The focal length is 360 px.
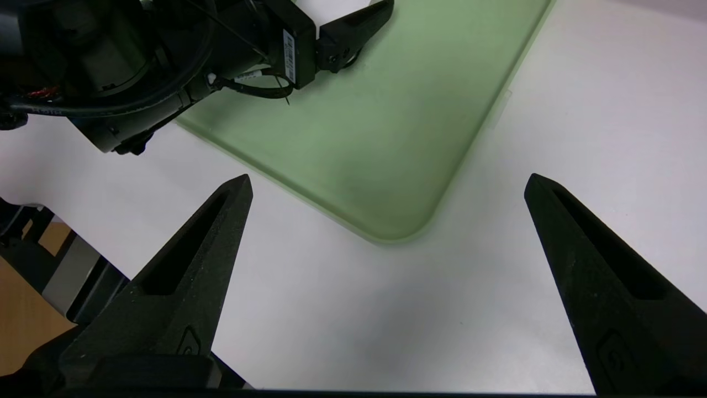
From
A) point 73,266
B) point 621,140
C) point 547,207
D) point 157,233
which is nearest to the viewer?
point 547,207

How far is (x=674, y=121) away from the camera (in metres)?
0.225

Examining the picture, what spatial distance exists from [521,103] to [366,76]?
0.118 meters

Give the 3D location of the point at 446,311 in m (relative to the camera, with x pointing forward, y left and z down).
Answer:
(0.242, -0.061, 0.074)

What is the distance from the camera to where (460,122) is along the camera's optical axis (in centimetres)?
26.0

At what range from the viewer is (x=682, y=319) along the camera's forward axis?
0.064m

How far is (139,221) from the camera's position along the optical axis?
1.072 ft

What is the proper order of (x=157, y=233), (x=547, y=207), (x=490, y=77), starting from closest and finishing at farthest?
(x=547, y=207), (x=490, y=77), (x=157, y=233)

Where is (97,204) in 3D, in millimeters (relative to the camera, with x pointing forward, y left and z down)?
(345, 251, 3)

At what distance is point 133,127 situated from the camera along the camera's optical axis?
20.5cm

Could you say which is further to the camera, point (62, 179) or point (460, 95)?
point (62, 179)

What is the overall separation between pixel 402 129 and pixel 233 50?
0.128 meters

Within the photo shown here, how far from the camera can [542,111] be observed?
24.8cm

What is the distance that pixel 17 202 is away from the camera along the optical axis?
0.376 m

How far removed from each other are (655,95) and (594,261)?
224 millimetres

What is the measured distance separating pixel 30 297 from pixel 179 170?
0.441 metres

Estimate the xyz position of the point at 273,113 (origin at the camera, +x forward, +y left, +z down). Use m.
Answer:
(0.305, 0.071, -0.075)

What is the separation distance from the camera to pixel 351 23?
23.4cm

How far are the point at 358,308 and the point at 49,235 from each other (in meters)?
0.516

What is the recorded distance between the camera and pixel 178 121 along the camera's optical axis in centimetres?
33.2

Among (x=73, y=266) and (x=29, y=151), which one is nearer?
(x=29, y=151)

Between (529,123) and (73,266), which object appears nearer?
(529,123)

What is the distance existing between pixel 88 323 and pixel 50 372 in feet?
0.633
